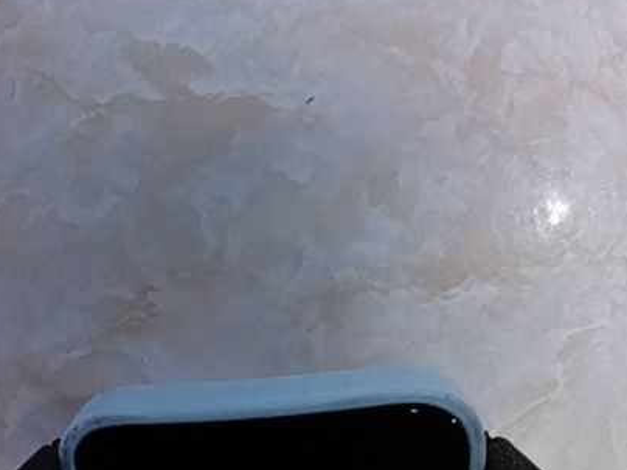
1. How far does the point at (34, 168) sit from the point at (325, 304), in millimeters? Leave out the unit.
92
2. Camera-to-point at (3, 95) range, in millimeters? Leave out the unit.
147
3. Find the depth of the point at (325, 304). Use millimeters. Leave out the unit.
146
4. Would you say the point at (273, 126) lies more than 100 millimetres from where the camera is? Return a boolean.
true
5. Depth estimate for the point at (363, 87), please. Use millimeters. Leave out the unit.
156
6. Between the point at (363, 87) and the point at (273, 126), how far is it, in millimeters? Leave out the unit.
29
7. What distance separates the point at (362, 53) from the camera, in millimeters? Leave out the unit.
158
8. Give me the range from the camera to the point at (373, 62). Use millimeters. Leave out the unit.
158
